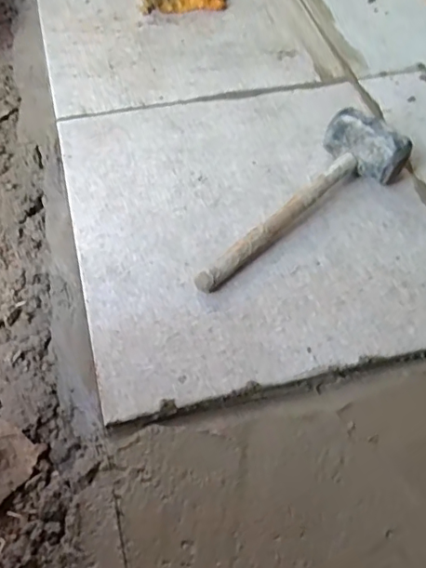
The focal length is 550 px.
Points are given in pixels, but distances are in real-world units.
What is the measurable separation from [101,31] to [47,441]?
60.1 cm

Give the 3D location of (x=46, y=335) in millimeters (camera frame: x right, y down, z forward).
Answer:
(-170, 52, 558)

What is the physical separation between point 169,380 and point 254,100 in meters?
0.41

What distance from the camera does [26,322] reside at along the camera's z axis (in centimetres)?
57.2

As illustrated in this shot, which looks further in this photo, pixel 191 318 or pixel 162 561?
pixel 191 318

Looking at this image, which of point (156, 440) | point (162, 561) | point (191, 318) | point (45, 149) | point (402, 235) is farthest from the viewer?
point (45, 149)

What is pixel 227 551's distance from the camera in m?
0.43

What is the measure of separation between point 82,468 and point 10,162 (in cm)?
42.4

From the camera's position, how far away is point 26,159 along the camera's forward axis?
68.2 centimetres

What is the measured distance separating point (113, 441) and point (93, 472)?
31 mm

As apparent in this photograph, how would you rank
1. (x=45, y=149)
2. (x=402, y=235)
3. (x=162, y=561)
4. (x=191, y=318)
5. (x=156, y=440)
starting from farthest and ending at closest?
(x=45, y=149)
(x=402, y=235)
(x=191, y=318)
(x=156, y=440)
(x=162, y=561)

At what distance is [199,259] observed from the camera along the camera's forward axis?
1.872ft

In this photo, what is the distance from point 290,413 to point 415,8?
714 mm

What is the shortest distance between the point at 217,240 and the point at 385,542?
32.3 centimetres

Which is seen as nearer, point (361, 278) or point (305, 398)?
point (305, 398)

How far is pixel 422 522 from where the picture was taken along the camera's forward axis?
448 millimetres

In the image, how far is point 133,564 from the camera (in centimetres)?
42.1

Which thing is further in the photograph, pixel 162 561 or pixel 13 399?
pixel 13 399

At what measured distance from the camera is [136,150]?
66.0 cm

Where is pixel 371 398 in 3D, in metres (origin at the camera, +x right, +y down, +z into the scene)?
(0.145, 0.105, 0.505)

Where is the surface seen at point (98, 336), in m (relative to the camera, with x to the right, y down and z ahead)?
(-0.109, 0.050, 0.518)

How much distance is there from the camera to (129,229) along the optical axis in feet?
1.94

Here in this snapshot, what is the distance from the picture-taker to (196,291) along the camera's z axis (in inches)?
21.40
